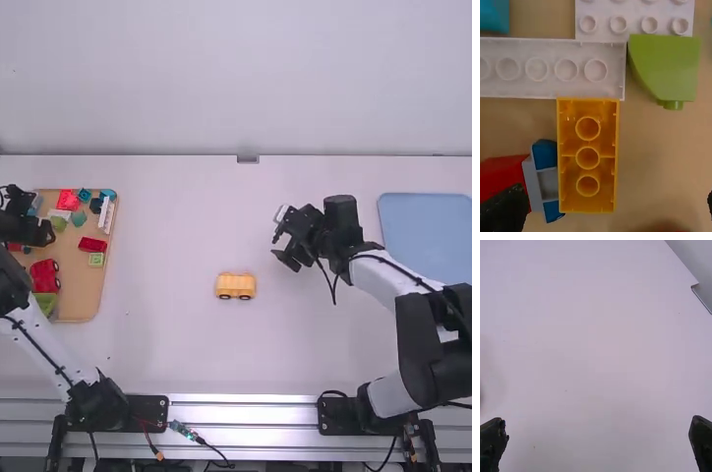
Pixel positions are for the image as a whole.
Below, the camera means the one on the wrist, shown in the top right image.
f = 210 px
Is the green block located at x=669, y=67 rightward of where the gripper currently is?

yes

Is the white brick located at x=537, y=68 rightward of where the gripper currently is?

no

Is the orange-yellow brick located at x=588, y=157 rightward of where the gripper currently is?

no

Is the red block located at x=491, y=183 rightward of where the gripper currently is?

no

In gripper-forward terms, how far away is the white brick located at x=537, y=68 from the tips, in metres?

0.047 metres

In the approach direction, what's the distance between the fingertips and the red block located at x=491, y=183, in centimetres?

1.5 centimetres

